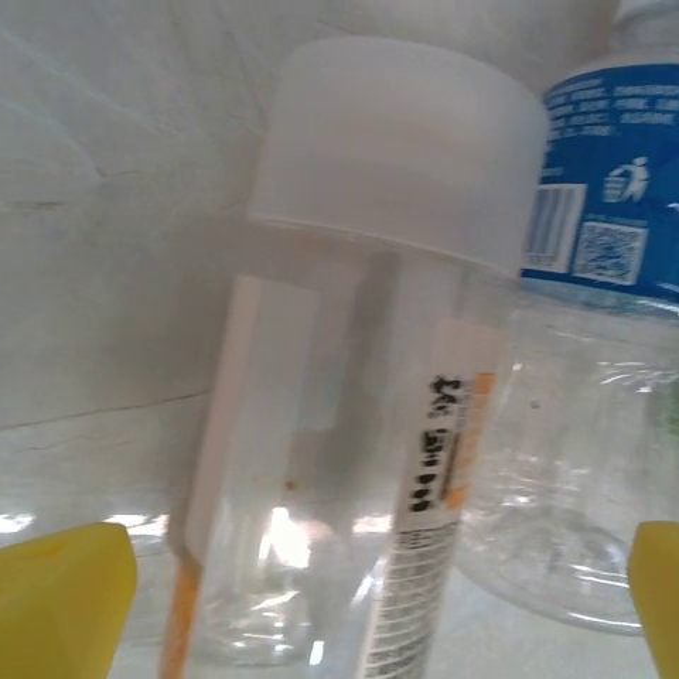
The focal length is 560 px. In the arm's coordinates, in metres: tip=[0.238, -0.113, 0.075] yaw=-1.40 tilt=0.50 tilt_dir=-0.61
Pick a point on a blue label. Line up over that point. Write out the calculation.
Blue label: pixel (666, 198)
Going straight down, the gripper lands at: (371, 539)
Error right in the picture ≈ 0.062 m
Error up in the picture ≈ 0.061 m
Picture right, in the arm's axes = (cos(yaw), sin(yaw)) = (cos(-1.40), sin(-1.40)) = (0.170, -0.985)
Picture up, in the arm's axes = (-sin(yaw), cos(yaw)) = (0.985, 0.170)
Move = error right · picture right + error up · picture up = 0.062 · (0.170, -0.985) + 0.061 · (0.985, 0.170) = (0.071, -0.051) m
Goal = tip + move = (0.238, -0.113) + (0.071, -0.051) = (0.309, -0.164) m
Distance to move = √(0.071² + (-0.051)²) = 0.087 m
Lined up before the move (within 0.02 m)? 0.087 ≥ 0.02, so no
